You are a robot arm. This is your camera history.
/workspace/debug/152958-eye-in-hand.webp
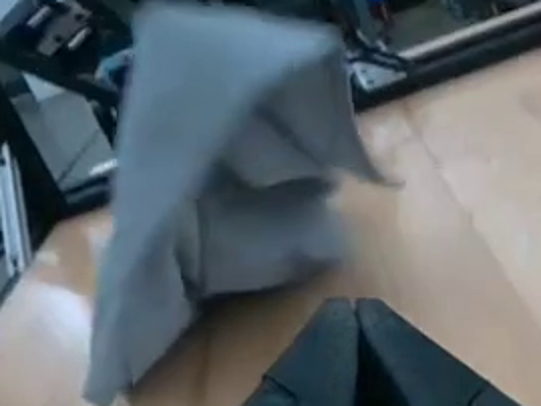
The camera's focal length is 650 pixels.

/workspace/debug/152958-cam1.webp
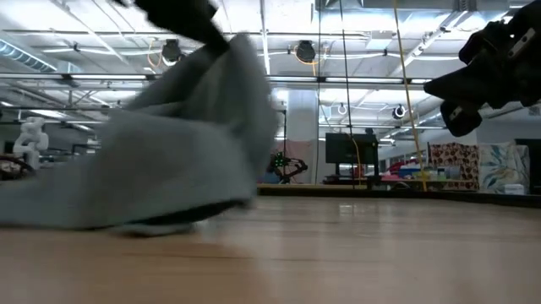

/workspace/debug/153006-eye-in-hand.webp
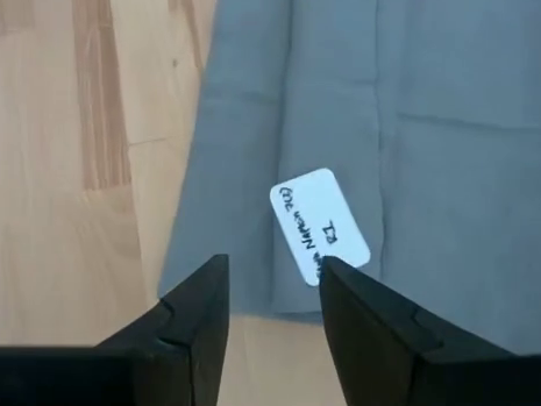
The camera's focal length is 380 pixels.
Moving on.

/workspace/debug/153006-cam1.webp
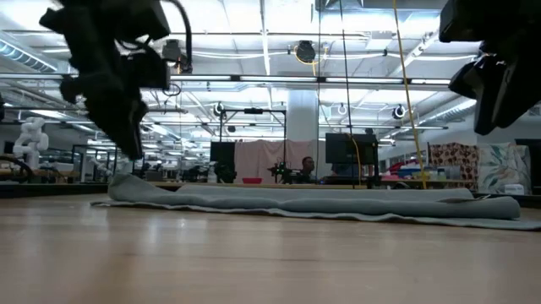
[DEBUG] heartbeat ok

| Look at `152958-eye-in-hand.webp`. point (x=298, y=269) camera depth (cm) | 44.9 |
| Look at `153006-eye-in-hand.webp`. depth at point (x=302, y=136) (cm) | 20.4 |
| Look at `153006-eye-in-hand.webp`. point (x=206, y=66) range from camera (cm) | 20.8 |
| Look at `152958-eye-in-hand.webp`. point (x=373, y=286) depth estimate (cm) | 41.5 |
